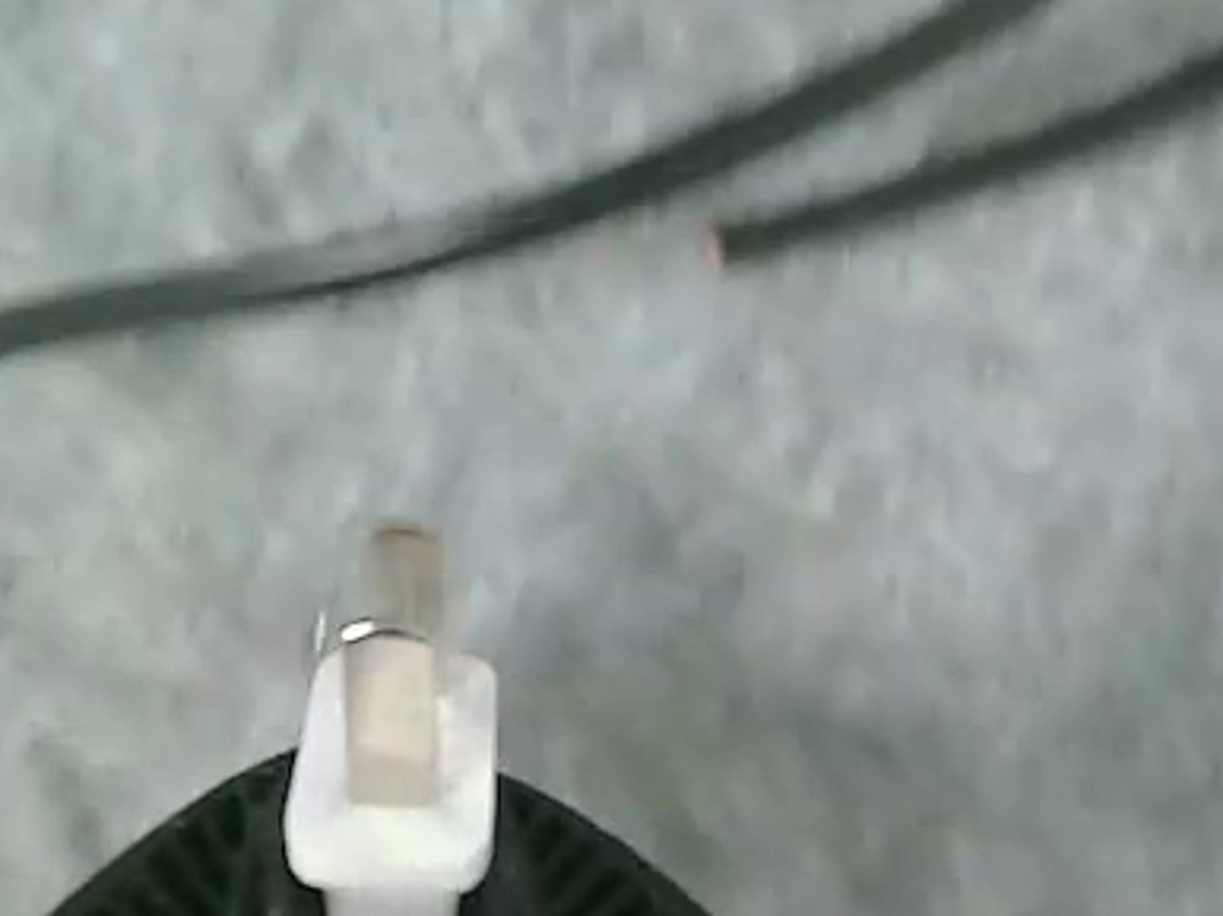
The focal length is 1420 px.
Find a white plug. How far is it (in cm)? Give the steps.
Location: (391, 778)
Endpoints: (286, 817), (491, 828)
Apparent span = sqrt((491 - 286)^2 + (828 - 817)^2) = 205 px
Physical span ≈ 1.6 cm
Depth = focal length * physical span / apparent span = 1420 * 1.6 / 205 = 11.1 cm
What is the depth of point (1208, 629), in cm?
14.4
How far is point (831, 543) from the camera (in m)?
0.140
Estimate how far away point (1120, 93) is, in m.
0.122
